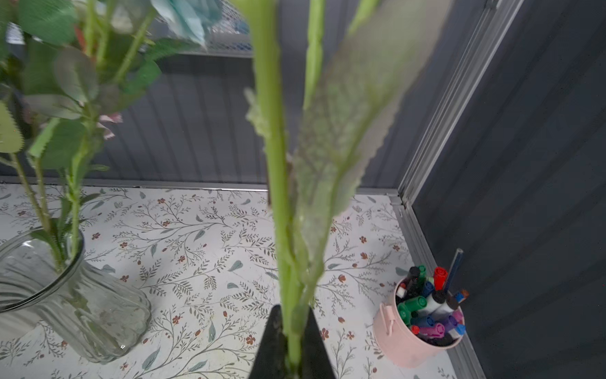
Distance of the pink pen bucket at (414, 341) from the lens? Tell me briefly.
Along the camera's viewing axis, the pink pen bucket at (414, 341) is 32.7 centimeters out.
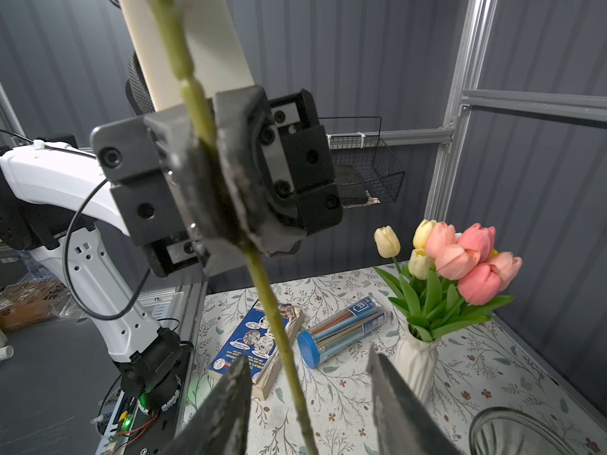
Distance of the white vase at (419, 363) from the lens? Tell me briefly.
Along the camera's viewing axis, the white vase at (419, 363) is 37.8 centimeters out.
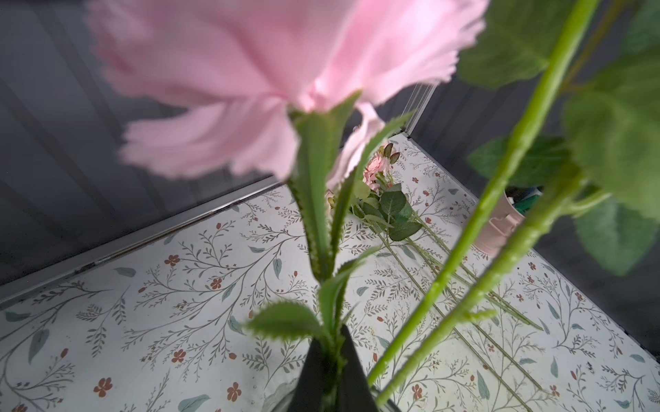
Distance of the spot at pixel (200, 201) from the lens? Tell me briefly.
Along the camera's viewing axis, the spot at pixel (200, 201) is 40.6 centimeters out.
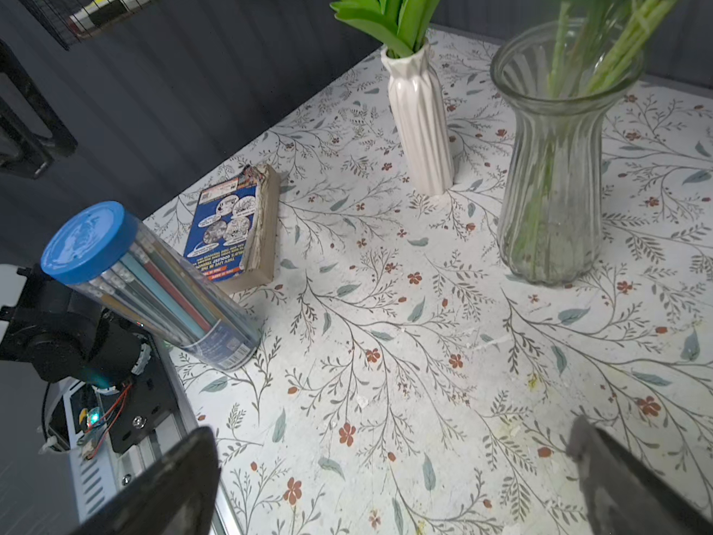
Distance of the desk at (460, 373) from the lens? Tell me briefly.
Along the camera's viewing axis, the desk at (460, 373) is 35.5 centimeters out.
